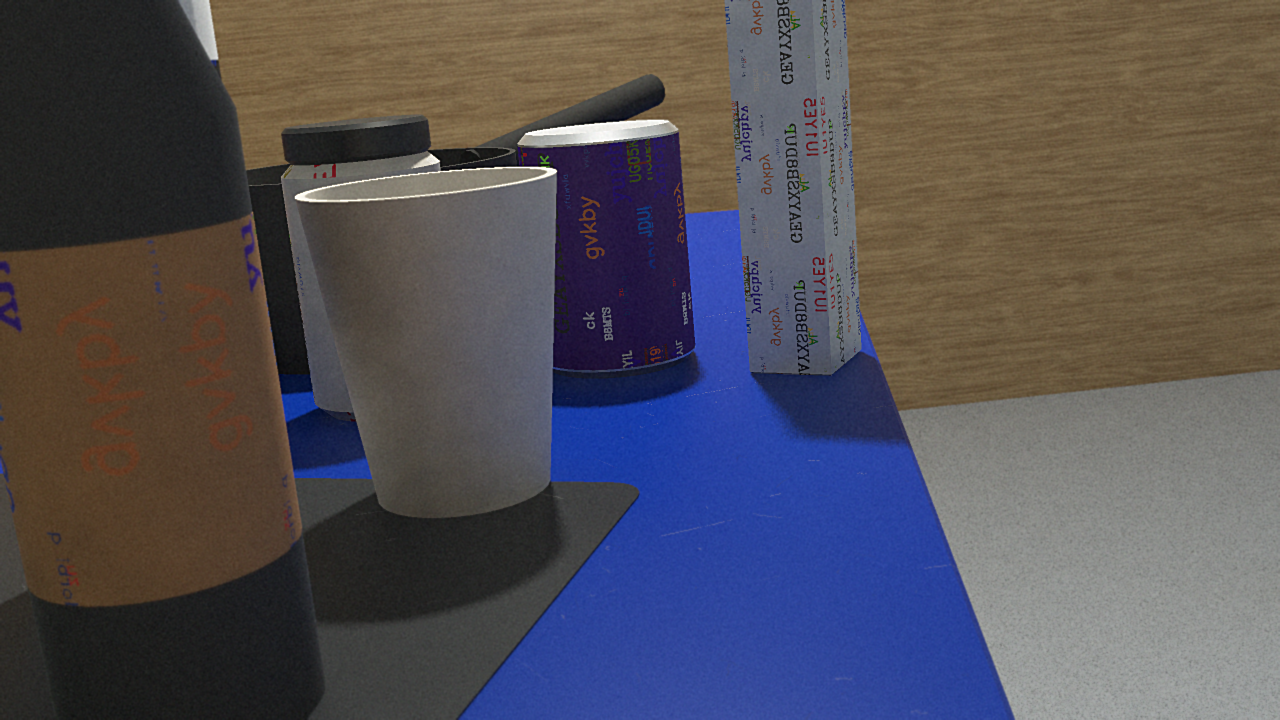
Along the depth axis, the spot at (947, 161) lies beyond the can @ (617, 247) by 251.7 cm.
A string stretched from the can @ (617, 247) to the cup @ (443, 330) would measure 18.1 cm.
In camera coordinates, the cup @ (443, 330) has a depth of 40.3 cm.
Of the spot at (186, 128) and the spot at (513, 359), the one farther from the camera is the spot at (513, 359).
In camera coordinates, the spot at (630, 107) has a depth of 84.9 cm.
